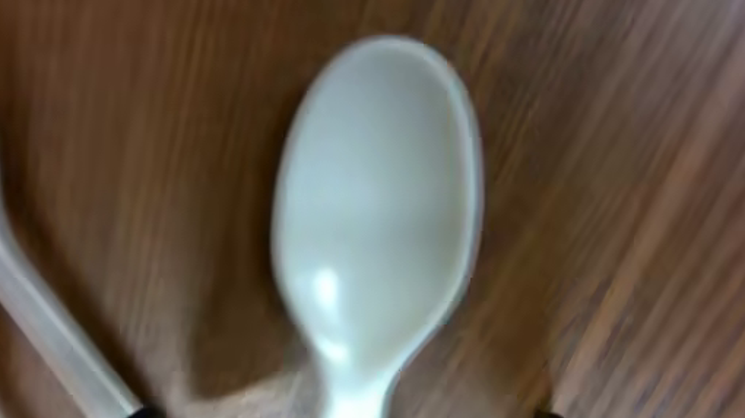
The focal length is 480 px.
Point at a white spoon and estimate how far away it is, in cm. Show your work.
Location: (380, 181)
Opposite edges: (278, 280), (466, 280)
Size in the image = 466 - 278 = 188 px
Physical size ≈ 3.2 cm
Distance from the camera = focal length · physical size / size in the image = 480 · 3.2 / 188 = 8.2 cm
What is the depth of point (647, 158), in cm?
7.7
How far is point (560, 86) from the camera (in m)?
0.076
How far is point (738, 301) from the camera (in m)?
0.083
